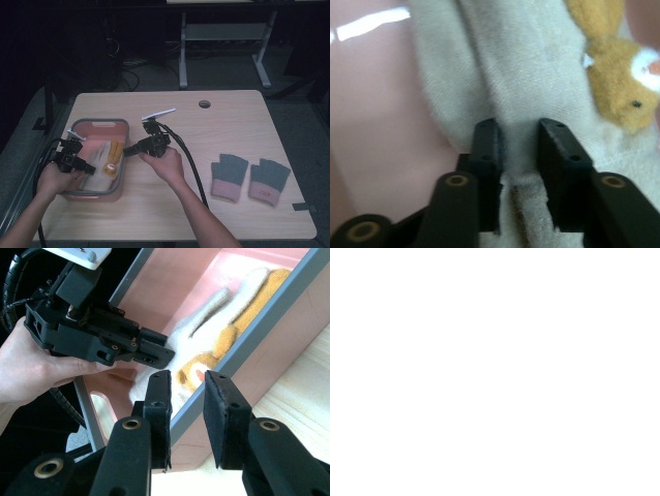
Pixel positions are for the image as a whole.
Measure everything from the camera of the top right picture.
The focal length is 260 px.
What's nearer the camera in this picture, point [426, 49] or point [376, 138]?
point [426, 49]
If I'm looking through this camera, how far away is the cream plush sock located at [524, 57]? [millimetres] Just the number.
91
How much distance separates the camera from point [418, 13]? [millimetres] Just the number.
100
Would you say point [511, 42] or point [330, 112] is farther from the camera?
point [330, 112]
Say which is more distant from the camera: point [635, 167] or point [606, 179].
point [635, 167]
